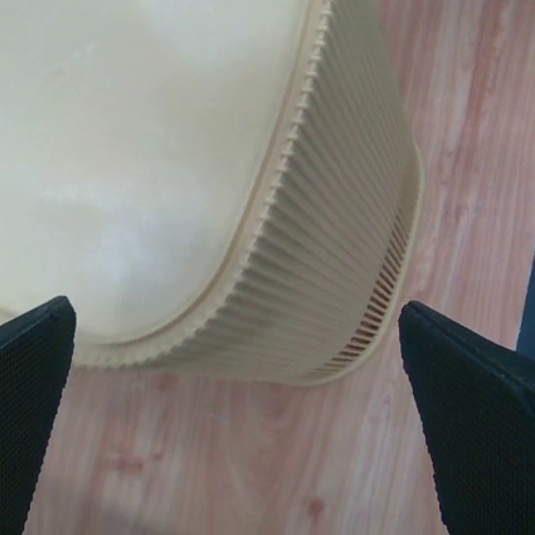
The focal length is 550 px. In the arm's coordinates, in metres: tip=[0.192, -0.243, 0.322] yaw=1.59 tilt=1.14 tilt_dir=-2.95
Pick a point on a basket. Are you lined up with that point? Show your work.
Basket: at (129, 147)
Spot straight below the gripper: (322, 333)
Error right in the image ≈ -0.042 m
Error up in the image ≈ 0.055 m
Image right, in the arm's axes = (cos(yaw), sin(yaw)) = (cos(1.59), sin(1.59)) = (-0.019, 1.000)
Image up, in the arm's axes = (-sin(yaw), cos(yaw)) = (-1.000, -0.019)
Move = error right × image right + error up × image up = -0.042 × (-0.019, 1.000) + 0.055 × (-1.000, -0.019) = (-0.054, -0.043) m
Target = tip + move = (0.192, -0.243) + (-0.054, -0.043) = (0.138, -0.286) m
Length of the move = √((-0.054)² + (-0.043)²) = 0.069 m
Lined up (within 0.02 m)? 0.069 ≥ 0.02, so no
